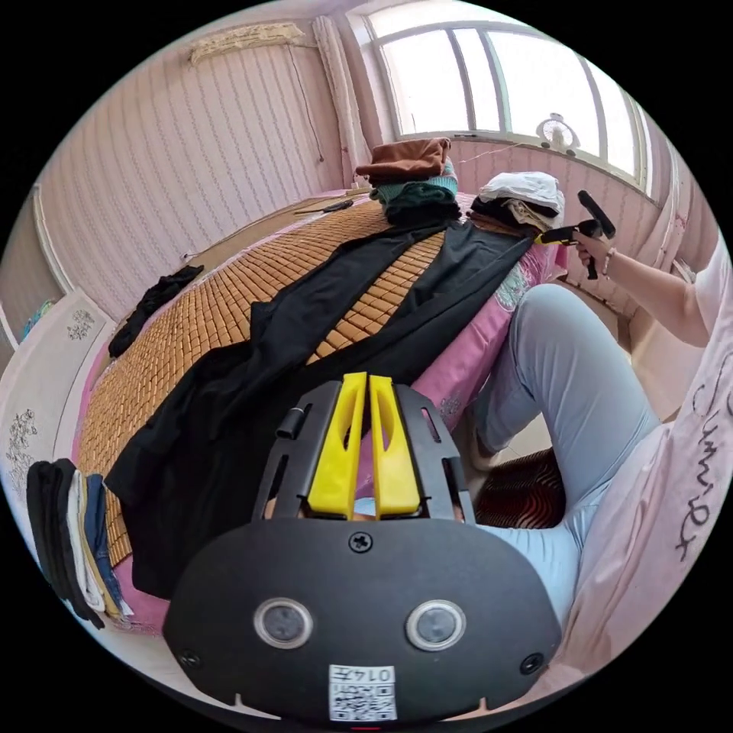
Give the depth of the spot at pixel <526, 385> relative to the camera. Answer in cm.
46.1

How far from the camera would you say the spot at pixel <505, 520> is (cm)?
44.5

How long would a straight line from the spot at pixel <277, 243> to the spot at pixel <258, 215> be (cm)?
165.8

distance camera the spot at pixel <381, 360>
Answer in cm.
34.1

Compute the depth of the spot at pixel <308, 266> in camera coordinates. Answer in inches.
25.4

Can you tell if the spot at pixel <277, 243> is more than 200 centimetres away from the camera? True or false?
False

